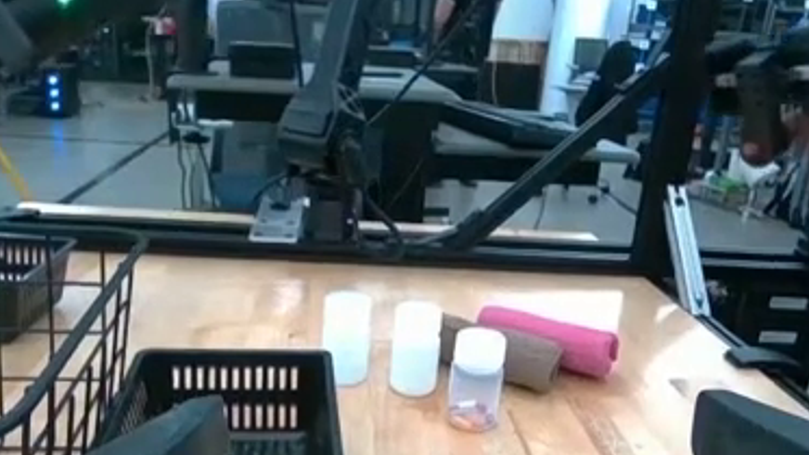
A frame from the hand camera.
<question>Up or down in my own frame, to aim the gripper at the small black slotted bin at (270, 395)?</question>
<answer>down</answer>
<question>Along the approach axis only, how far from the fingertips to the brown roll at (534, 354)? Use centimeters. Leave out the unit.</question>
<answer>36.8</answer>
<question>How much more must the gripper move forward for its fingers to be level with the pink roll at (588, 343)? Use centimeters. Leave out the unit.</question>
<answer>38.9</answer>
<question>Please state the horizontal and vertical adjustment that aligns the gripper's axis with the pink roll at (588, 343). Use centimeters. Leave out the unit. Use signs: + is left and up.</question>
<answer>[-13.2, -16.1]</answer>
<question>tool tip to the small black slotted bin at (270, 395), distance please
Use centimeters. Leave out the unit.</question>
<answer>32.7</answer>
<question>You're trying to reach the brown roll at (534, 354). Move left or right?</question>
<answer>right</answer>
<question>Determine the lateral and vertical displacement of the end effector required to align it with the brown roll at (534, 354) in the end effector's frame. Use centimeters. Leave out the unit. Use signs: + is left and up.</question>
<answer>[-8.7, -16.0]</answer>
